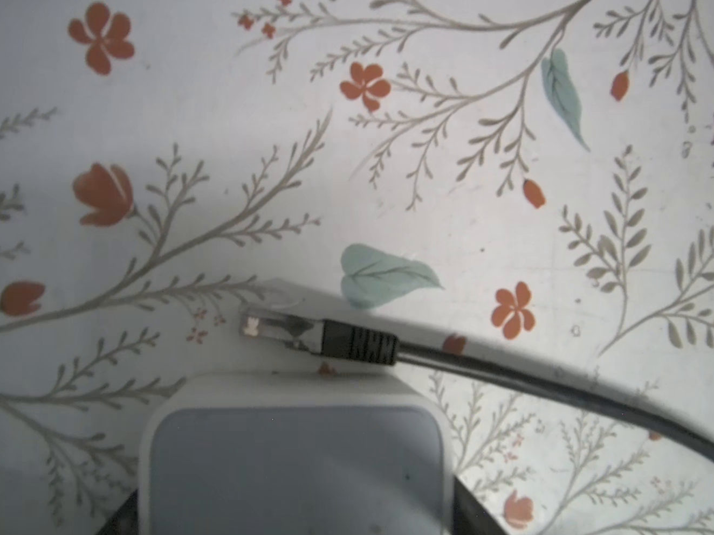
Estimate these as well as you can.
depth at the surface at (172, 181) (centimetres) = 9.5
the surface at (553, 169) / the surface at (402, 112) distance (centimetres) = 5.5
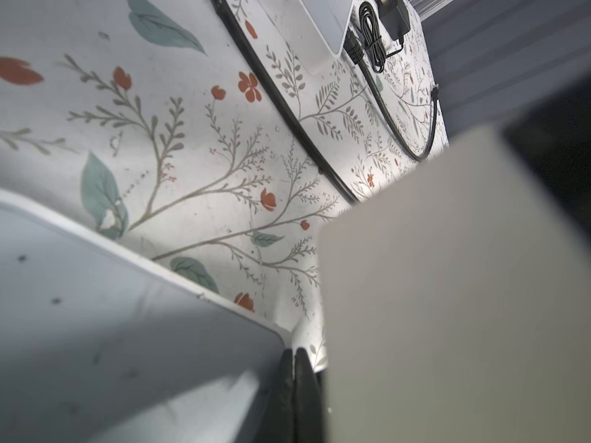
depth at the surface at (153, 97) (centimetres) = 9.8
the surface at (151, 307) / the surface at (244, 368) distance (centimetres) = 3.8
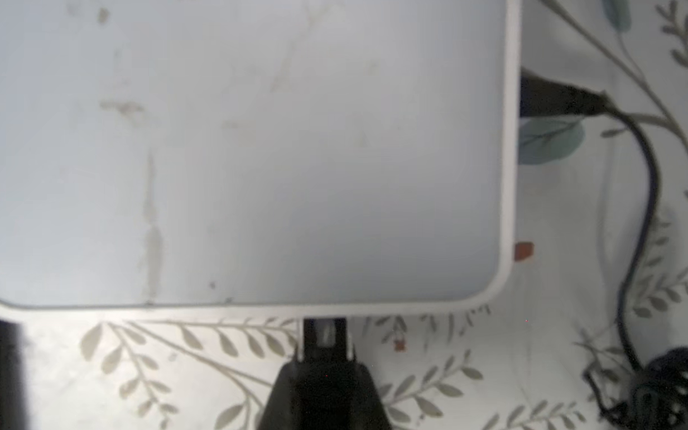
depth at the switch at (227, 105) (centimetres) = 7.0
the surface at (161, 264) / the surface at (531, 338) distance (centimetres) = 11.1
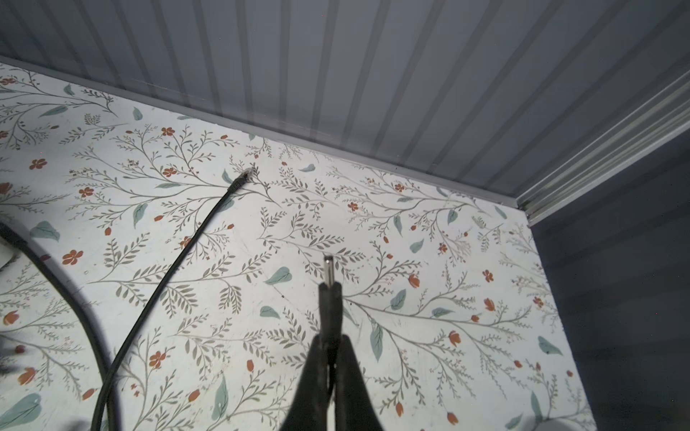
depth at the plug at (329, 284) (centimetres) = 8.4
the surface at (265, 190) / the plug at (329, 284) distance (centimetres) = 28.4
